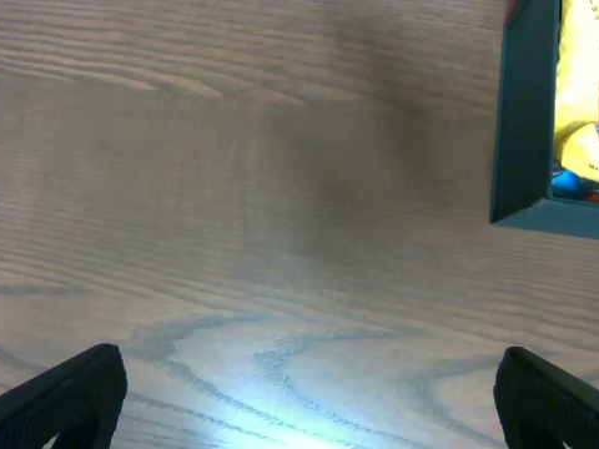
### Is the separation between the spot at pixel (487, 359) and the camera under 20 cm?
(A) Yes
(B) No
(B) No

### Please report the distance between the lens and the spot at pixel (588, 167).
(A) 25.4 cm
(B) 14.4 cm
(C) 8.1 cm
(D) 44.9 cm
(A) 25.4 cm

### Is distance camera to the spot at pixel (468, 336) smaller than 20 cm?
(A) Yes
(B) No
(B) No

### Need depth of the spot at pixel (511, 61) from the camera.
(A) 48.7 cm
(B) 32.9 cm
(B) 32.9 cm

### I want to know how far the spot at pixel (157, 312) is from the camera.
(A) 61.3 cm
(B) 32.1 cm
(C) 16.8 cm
(B) 32.1 cm

